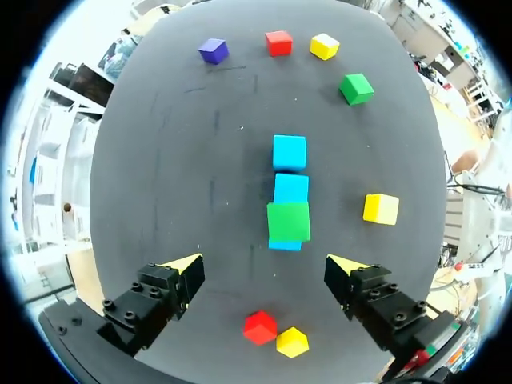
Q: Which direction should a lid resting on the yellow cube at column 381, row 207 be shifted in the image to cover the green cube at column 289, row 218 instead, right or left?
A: left
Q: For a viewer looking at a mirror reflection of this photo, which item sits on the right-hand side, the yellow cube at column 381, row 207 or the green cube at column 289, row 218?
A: the green cube
